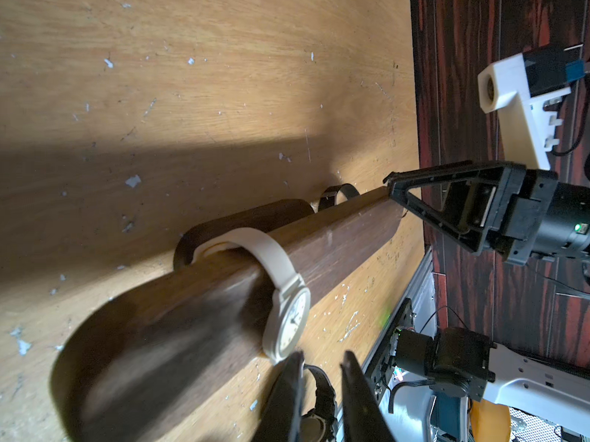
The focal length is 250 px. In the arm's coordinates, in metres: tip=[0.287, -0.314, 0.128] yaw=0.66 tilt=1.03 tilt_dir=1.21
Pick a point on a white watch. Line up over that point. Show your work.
White watch: pixel (287, 319)
Spot straight below the gripper: (274, 345)
Gap right in the picture ~ 0.001 m
Gap up in the picture ~ 0.012 m
Picture right, in the arm's axes = (cos(yaw), sin(yaw)) = (cos(0.66), sin(0.66)) = (0.790, 0.613)
Picture up, in the arm's axes = (-sin(yaw), cos(yaw)) = (-0.613, 0.790)
Move = gap right * picture right + gap up * picture up = 0.001 * (0.790, 0.613) + 0.012 * (-0.613, 0.790) = (-0.007, 0.010) m
Target = tip + move = (0.287, -0.314) + (-0.007, 0.010) = (0.280, -0.304) m
Distance to move = sqrt((-0.007)**2 + 0.010**2) = 0.012 m
Lined up to begin with (within 0.02 m)? 0.012 < 0.02, so yes
